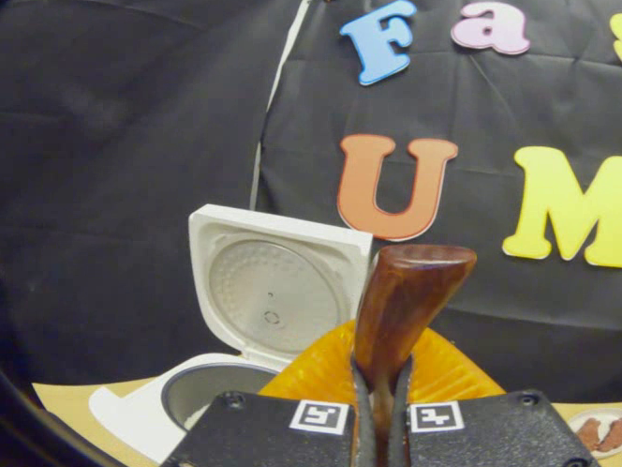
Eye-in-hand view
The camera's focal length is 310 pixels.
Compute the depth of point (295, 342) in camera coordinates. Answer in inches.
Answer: about 16.9 inches
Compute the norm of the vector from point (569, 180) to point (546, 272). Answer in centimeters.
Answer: about 26.2 centimeters
